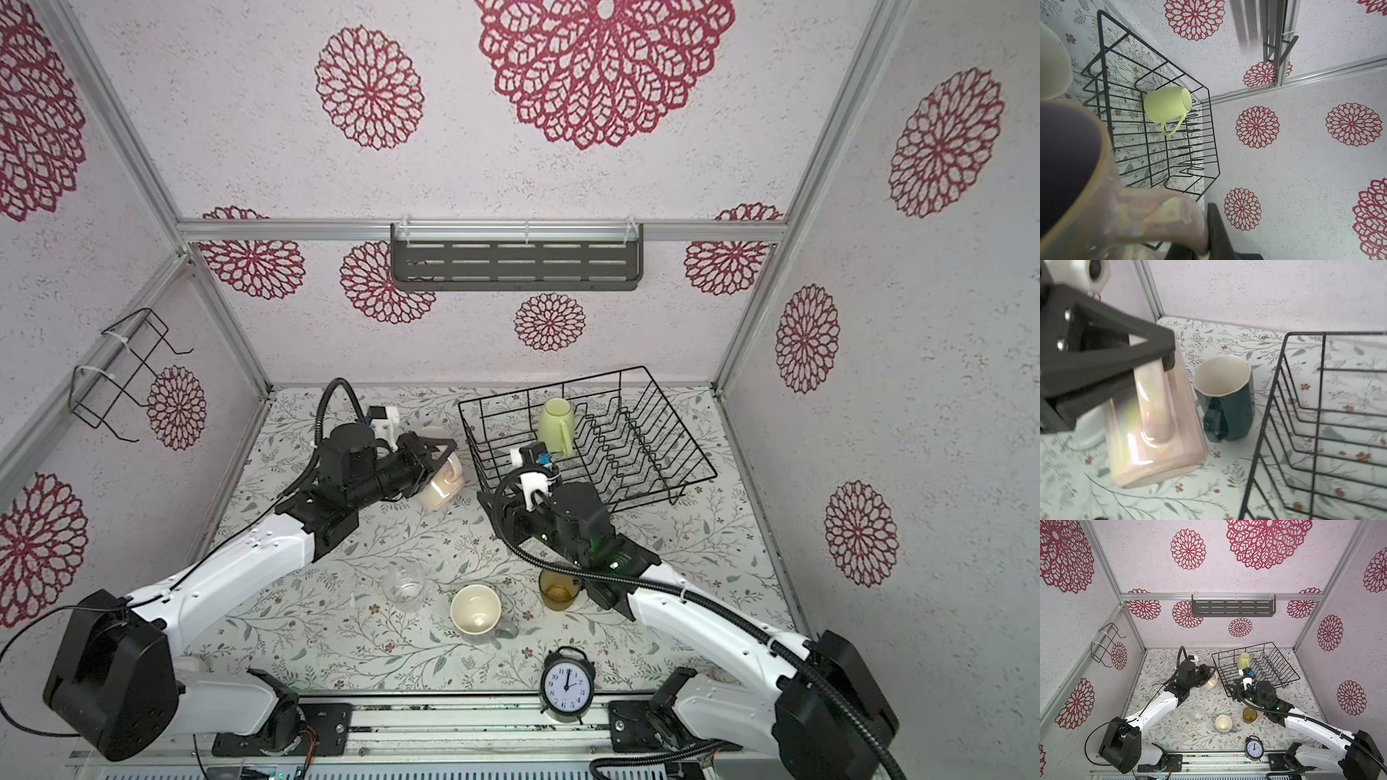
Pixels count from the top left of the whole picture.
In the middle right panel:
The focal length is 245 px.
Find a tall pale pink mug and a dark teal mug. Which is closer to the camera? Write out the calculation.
Tall pale pink mug: at (1158, 440), depth ≈ 17.1 cm
Dark teal mug: at (1225, 407), depth ≈ 33.1 cm
Compare the depths: 17.1 < 33.1
Closer to the camera: tall pale pink mug
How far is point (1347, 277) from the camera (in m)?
0.46
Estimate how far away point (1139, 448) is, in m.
0.18
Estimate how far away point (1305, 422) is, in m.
0.38
